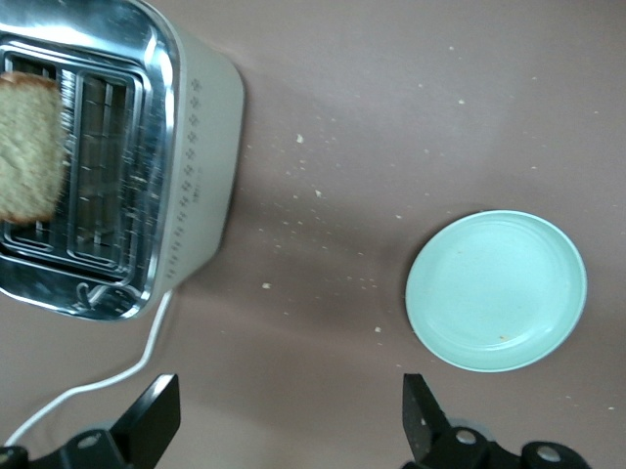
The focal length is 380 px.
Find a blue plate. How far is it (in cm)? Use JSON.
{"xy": [496, 283], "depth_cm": 44.7}
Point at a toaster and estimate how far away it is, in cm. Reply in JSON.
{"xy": [153, 100], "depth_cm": 25.8}
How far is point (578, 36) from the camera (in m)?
0.382
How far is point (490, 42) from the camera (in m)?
0.391
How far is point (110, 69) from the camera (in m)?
0.258
